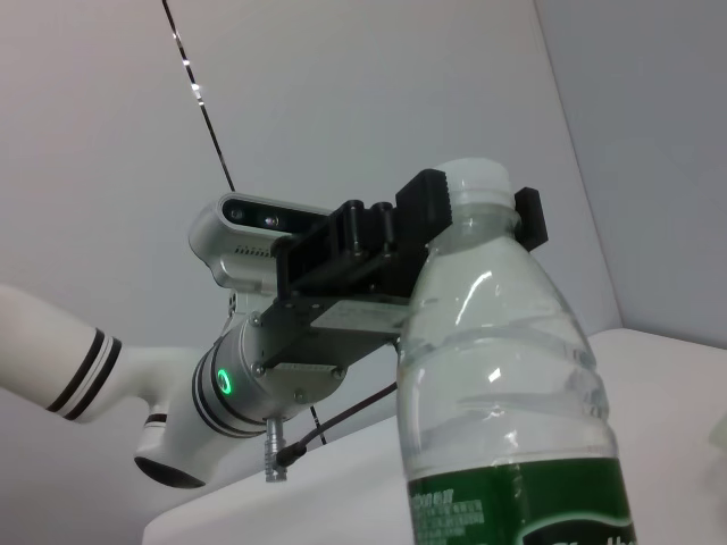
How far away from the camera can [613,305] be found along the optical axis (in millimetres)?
853

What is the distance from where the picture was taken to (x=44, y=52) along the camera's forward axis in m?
0.699

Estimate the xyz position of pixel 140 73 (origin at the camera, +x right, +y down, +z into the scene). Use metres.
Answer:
(-0.240, -0.210, 0.722)

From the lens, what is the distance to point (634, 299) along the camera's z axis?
815 millimetres

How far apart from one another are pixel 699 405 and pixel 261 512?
0.405 metres

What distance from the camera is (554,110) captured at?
0.814 m

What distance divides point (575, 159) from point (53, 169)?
22.80 inches

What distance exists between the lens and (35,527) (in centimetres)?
72.2

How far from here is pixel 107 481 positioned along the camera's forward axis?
73.7 cm

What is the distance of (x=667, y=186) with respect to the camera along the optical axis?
687 mm

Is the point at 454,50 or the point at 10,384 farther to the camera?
the point at 454,50

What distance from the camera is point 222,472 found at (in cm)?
76.9

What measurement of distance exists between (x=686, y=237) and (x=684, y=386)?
152 mm

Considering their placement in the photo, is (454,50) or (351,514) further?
(454,50)

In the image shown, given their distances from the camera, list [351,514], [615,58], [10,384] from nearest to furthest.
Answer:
[10,384] → [351,514] → [615,58]

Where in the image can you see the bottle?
[511,385]

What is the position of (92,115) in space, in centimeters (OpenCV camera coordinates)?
(-28.7, -16.4, 71.4)

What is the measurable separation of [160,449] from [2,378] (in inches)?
3.58
